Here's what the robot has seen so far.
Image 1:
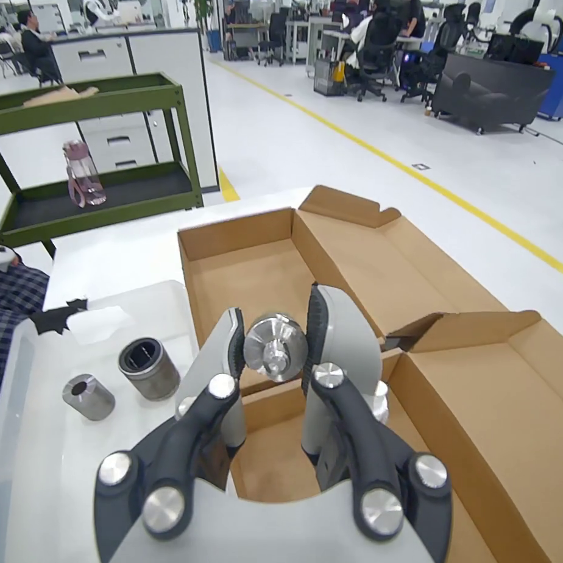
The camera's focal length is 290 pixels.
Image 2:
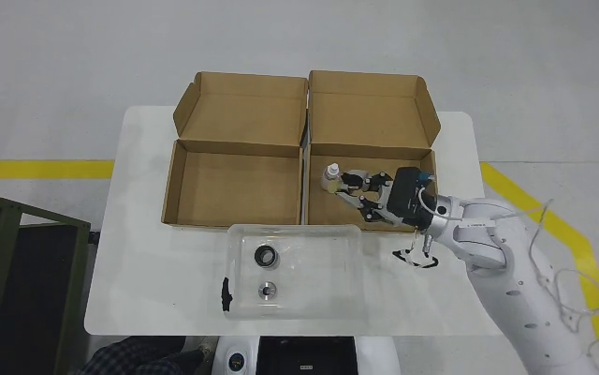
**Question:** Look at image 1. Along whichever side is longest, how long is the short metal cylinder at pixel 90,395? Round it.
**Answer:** 6 cm.

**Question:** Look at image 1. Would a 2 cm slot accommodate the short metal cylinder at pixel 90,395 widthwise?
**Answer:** No.

